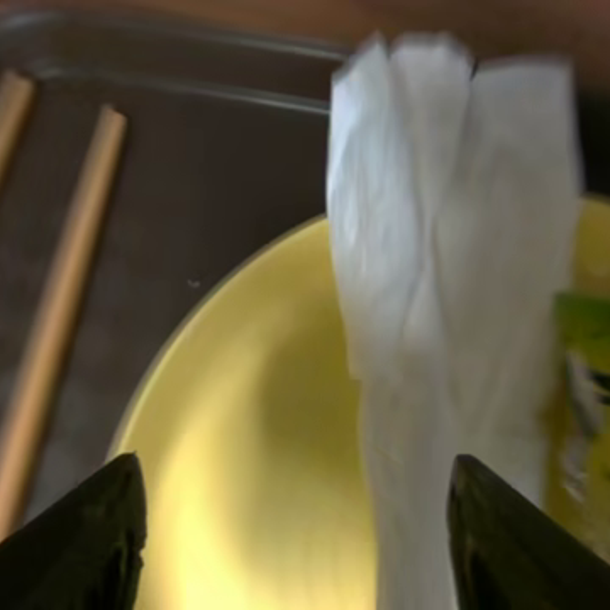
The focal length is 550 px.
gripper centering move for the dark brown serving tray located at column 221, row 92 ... 23 mm left and 59 mm up.
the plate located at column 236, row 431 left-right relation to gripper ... Left.
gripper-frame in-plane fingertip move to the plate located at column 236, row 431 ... 15 mm left and 24 mm down.
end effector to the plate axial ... 51 mm.
